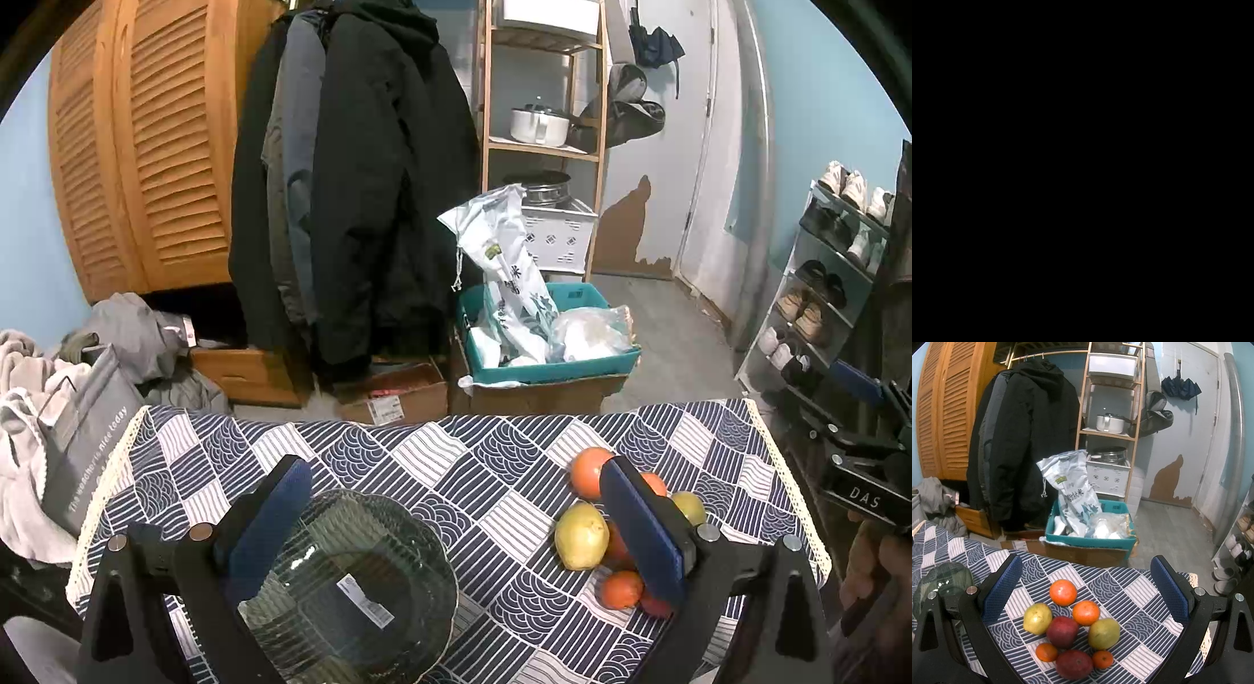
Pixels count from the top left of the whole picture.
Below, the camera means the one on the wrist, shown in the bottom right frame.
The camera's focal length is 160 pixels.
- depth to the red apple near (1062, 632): 249 mm
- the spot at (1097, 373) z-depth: 555 mm
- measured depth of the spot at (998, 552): 440 mm
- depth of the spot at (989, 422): 526 mm
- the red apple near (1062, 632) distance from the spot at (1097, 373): 945 mm
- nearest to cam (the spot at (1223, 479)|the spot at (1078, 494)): the spot at (1078, 494)
